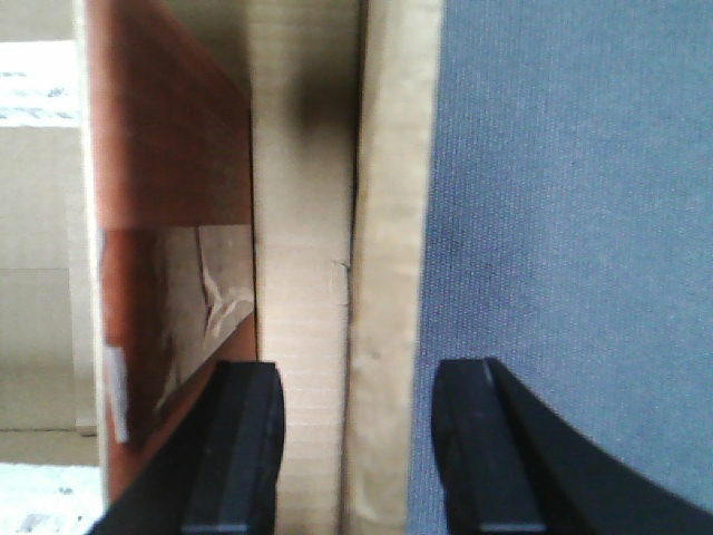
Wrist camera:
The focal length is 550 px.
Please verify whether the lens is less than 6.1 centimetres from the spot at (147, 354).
No.

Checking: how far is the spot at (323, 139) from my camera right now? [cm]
Around 25.5 centimetres.

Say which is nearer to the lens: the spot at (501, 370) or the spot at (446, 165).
The spot at (501, 370).

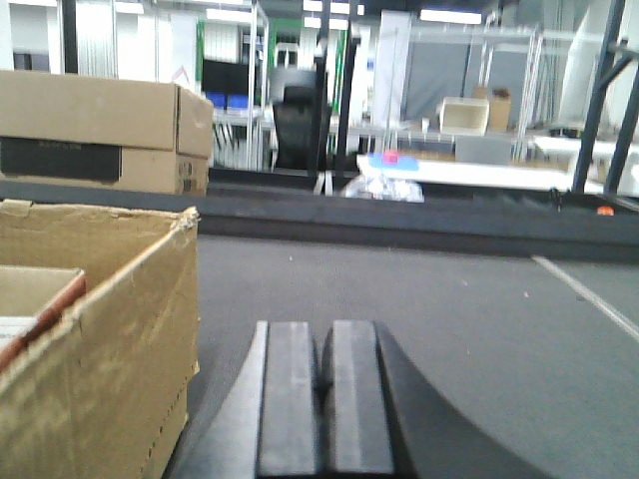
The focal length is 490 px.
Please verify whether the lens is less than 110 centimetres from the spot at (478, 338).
Yes.

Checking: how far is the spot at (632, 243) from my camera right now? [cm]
Around 100.0 centimetres.

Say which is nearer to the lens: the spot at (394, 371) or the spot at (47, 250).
The spot at (394, 371).

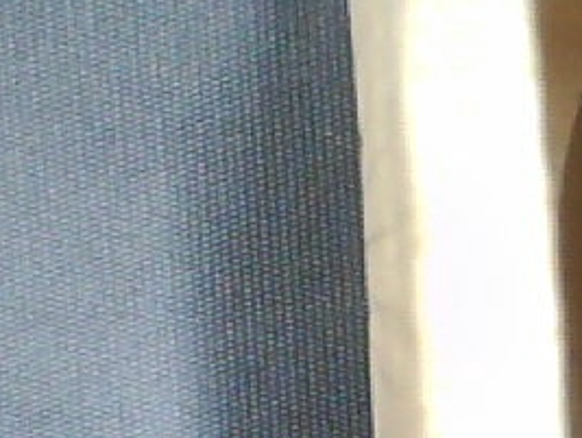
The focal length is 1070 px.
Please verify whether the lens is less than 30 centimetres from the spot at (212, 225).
Yes.

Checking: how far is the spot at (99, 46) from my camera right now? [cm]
Around 25.3 centimetres.

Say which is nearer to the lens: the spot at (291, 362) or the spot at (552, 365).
The spot at (552, 365).

